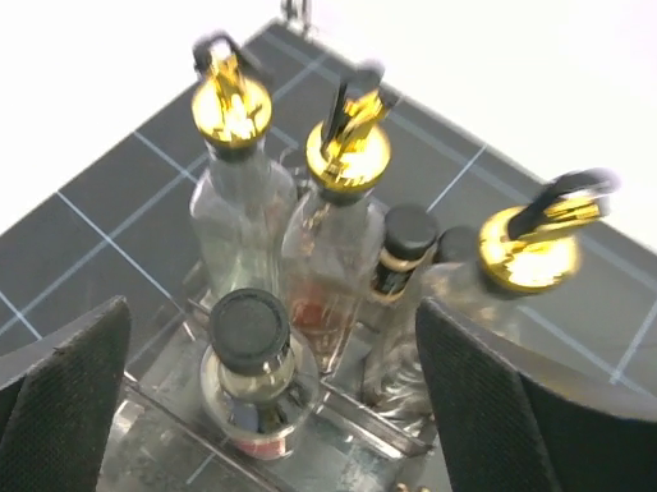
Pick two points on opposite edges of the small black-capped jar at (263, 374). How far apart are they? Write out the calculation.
Real size ≈ 6.3 cm
Edges: (201, 374), (317, 374)
Size in pixels = 317 − 201 = 116 px
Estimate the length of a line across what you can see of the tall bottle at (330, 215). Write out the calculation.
Real size ≈ 4.7 cm
Edges: (297, 208), (383, 228)
Size in pixels = √((383 − 297)² + (228 − 208)²) = 88 px
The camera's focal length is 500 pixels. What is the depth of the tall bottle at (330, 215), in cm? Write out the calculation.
Distance from the camera = focal length × real size ÷ size in pixels = 500 × 4.7 ÷ 88 = 26.7 cm
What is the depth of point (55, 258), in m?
0.480
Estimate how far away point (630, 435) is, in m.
0.060
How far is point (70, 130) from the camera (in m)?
0.505
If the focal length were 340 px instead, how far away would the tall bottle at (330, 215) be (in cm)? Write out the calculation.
Distance from the camera = focal length × real size ÷ size in pixels = 340 × 4.7 ÷ 88 = 18.2 cm
